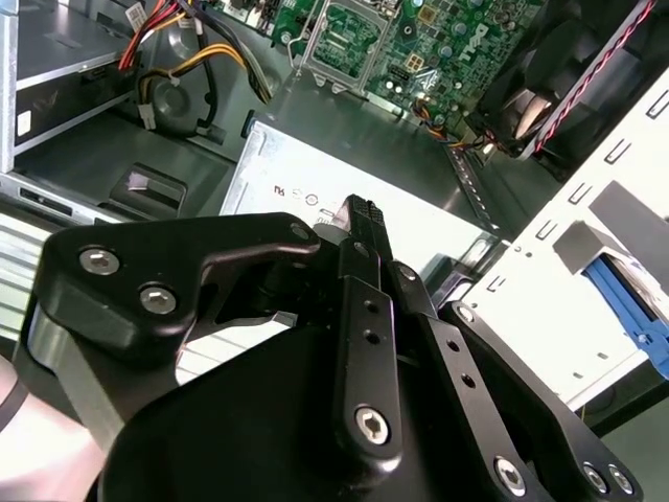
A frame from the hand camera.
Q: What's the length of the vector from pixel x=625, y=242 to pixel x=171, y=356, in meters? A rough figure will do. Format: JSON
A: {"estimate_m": 0.34}
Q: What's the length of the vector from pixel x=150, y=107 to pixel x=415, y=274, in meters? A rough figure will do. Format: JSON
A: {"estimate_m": 0.29}
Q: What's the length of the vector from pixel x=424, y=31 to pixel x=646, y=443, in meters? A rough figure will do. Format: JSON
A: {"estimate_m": 2.07}
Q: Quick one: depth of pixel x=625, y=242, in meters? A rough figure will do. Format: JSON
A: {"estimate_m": 0.31}
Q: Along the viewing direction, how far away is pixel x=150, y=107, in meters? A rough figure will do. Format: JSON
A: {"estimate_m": 0.33}
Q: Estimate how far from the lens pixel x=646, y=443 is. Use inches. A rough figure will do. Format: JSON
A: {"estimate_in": 66}
